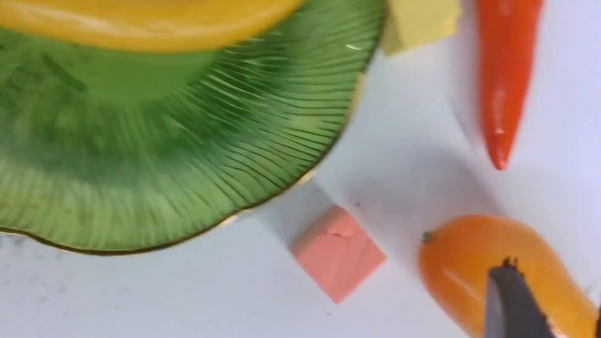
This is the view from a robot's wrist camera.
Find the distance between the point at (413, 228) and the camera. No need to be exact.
It's roughly 32 cm from the lens.
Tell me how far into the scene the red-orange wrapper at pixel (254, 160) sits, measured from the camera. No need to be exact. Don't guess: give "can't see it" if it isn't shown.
can't see it
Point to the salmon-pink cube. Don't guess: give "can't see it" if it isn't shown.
(339, 251)
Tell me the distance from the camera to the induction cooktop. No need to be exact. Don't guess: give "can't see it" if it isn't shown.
can't see it
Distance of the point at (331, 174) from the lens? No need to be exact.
Roughly 31 cm.
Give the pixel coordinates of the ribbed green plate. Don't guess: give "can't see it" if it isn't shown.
(122, 174)
